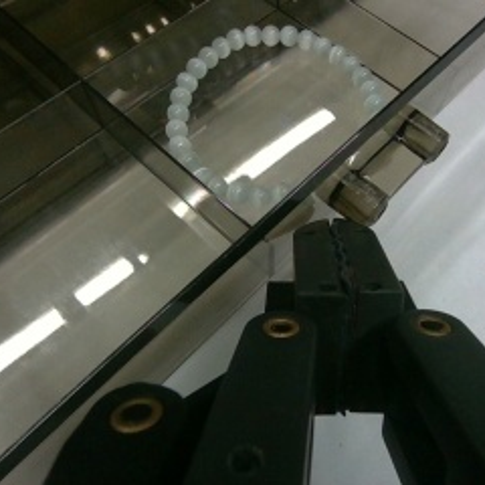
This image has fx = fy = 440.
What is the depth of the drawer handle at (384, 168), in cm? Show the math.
Physical size ≈ 2.9 cm
Endpoints: (341, 213), (432, 121)
Size in the image = sqrt((432 - 341)^2 + (213 - 121)^2) = 129 px
Distance = focal length * physical size / size in the image = 440 * 2.9 / 129 = 9.9 cm
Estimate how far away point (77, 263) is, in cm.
14.3
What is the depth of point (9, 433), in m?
0.118
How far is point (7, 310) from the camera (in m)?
0.136
